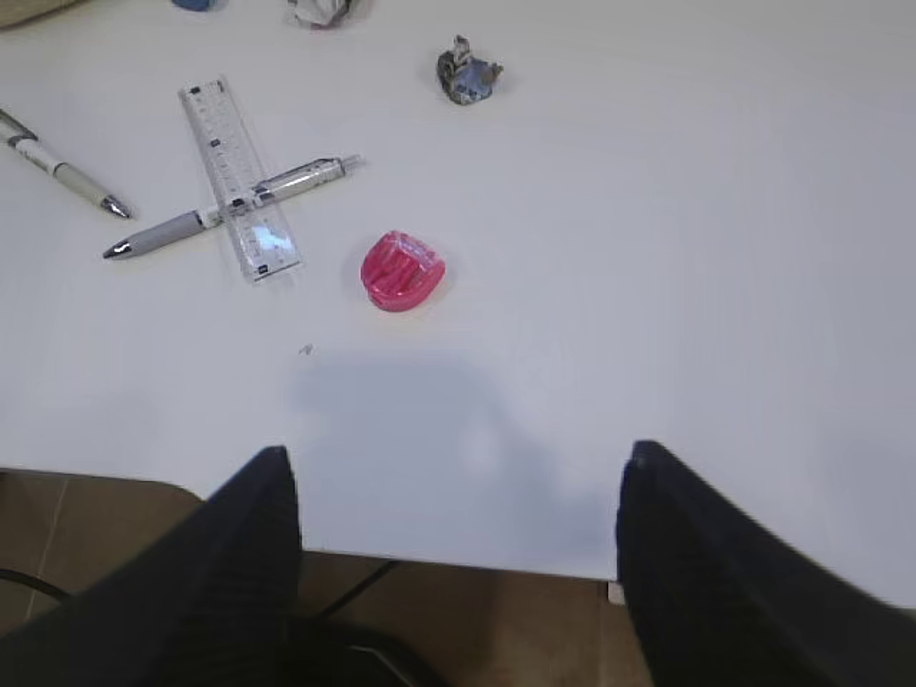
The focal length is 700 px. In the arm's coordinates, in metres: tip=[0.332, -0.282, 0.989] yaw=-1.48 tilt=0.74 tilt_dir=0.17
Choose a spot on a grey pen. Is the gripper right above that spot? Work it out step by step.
Grey pen: at (20, 139)
Spot straight below the gripper: (476, 512)
Gap right in the picture: about -0.264 m
Gap up in the picture: about 0.215 m
Picture right, in the arm's axes = (cos(yaw), sin(yaw)) = (cos(-1.48), sin(-1.48)) = (0.091, -0.996)
Picture up, in the arm's axes = (-sin(yaw), cos(yaw)) = (0.996, 0.091)
Move = gap right * picture right + gap up * picture up = -0.264 * (0.091, -0.996) + 0.215 * (0.996, 0.091) = (0.190, 0.283) m
Goal = tip + move = (0.332, -0.282) + (0.190, 0.283) = (0.522, 0.001) m
Distance to move = sqrt(0.190^2 + 0.283^2) = 0.341 m
Lined up (within 0.02 m)? 0.341 >= 0.02, so no
